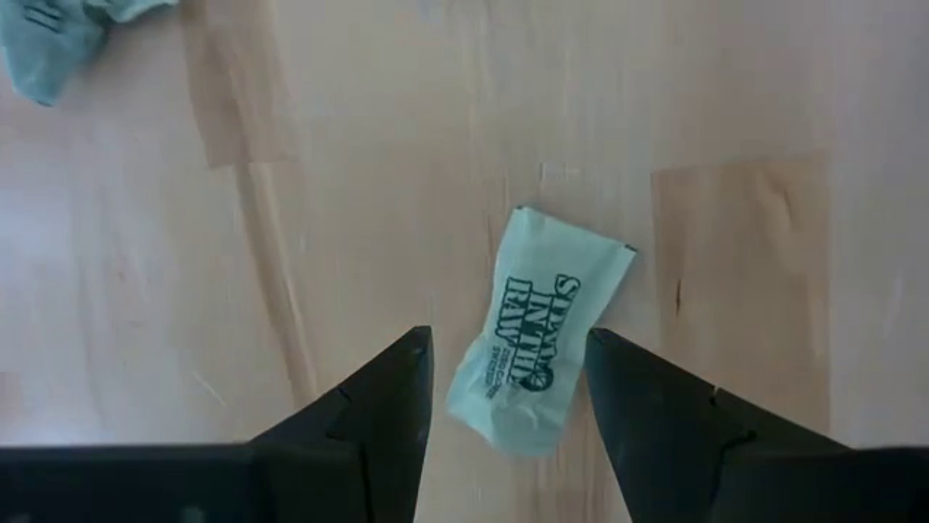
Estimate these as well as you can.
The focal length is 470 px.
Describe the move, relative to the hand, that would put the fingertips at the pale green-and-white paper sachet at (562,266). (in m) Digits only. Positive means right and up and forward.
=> [0.013, 0.015, 0.015]
